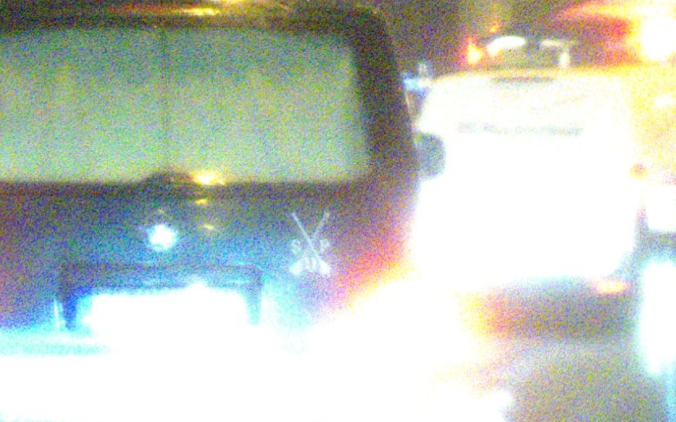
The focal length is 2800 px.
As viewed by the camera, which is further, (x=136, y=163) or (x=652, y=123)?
(x=652, y=123)

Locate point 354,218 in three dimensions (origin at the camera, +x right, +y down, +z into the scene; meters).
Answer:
(0.05, 0.02, 8.79)

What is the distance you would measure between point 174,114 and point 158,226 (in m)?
0.38

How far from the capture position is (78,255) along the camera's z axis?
342 inches

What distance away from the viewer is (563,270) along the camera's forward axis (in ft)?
63.7

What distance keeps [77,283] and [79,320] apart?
0.38 feet

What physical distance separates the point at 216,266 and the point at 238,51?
684 mm

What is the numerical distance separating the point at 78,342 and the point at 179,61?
3.06 ft

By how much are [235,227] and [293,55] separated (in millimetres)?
599

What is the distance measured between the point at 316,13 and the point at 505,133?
35.6 feet

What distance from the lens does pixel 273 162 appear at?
8.75 m

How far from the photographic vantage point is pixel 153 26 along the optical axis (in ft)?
29.0

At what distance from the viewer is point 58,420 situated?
8667 millimetres

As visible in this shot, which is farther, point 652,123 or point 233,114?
point 652,123

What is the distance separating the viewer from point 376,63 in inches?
350

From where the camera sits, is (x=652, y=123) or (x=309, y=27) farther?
(x=652, y=123)

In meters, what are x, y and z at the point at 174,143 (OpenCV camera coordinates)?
(-0.51, -0.21, 8.75)

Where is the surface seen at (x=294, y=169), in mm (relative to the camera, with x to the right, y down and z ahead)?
(-135, -130, 8782)

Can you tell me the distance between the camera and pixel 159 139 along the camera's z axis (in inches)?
346

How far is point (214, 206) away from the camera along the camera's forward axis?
28.6ft

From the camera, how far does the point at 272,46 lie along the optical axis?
885cm
